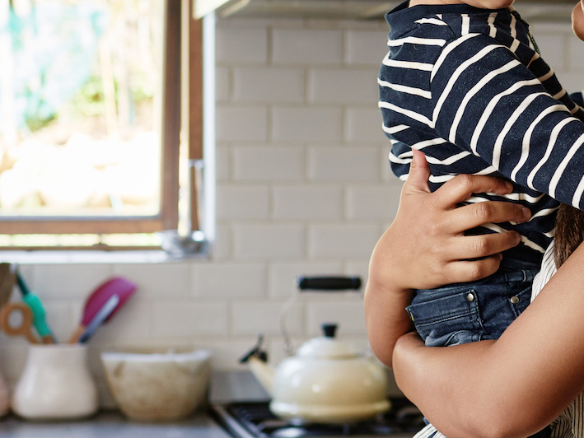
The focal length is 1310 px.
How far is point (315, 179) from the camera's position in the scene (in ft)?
11.1

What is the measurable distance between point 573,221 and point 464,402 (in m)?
0.23

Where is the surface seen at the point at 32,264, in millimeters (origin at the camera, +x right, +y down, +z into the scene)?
(-651, 115, 3273)

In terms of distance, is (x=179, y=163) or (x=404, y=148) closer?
(x=404, y=148)

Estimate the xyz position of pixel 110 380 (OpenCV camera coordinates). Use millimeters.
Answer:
(-439, 392, 3155)

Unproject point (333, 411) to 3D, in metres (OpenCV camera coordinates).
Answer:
(0.09, 0.42, 2.85)

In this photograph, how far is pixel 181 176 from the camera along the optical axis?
11.5ft

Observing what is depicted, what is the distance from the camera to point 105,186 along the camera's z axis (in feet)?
11.5

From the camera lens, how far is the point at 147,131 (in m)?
3.53

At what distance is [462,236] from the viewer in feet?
4.59

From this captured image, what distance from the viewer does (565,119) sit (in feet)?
4.17

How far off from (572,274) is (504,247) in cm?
20

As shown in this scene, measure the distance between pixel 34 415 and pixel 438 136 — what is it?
1.91 metres

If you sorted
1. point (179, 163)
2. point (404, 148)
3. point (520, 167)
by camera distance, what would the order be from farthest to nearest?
1. point (179, 163)
2. point (404, 148)
3. point (520, 167)

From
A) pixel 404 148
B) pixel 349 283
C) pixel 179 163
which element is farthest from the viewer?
pixel 179 163

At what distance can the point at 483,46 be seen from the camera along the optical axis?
1.42 metres

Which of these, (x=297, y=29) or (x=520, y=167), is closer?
(x=520, y=167)

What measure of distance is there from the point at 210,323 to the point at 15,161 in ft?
2.22

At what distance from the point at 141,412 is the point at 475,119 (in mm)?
1932

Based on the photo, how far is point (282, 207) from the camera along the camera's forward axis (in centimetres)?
338

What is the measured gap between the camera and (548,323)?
120 cm

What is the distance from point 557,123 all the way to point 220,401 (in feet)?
7.26
